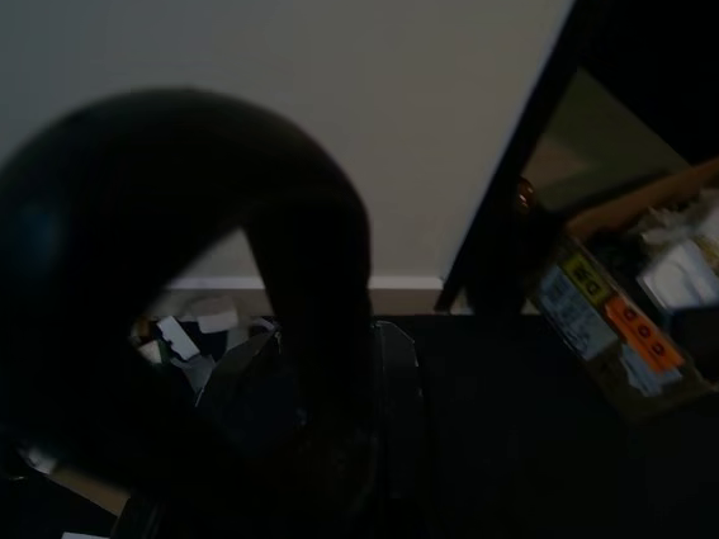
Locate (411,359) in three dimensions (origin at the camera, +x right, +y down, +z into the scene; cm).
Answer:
(0.9, 1.6, 8.9)

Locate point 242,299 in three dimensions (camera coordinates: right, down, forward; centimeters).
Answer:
(-17.2, 4.4, 76.0)

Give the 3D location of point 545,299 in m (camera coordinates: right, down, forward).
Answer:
(0.298, 0.048, 0.813)

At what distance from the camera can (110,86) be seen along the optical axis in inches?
18.77

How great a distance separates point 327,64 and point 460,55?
0.12 metres

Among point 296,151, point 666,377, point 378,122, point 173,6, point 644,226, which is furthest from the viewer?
point 644,226

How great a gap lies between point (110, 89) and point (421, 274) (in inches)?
18.15

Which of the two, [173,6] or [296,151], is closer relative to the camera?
[296,151]

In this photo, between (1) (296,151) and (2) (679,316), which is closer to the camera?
(1) (296,151)

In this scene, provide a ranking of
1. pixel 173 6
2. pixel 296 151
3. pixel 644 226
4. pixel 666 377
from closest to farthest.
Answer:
pixel 296 151
pixel 173 6
pixel 666 377
pixel 644 226

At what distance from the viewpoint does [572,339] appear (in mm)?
783

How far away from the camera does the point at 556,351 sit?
2.636 ft

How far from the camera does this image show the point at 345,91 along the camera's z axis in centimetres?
50.1

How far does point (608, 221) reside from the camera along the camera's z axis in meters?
0.79

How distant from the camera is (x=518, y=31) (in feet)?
1.51

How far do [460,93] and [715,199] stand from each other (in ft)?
1.84

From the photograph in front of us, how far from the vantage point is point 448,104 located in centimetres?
52.2

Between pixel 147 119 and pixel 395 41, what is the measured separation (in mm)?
460

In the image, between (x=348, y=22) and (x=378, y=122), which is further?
(x=378, y=122)

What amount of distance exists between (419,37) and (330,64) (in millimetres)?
84

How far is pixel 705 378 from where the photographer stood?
63.2cm

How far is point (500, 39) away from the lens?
0.47 meters

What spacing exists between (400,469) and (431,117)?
19.97 inches
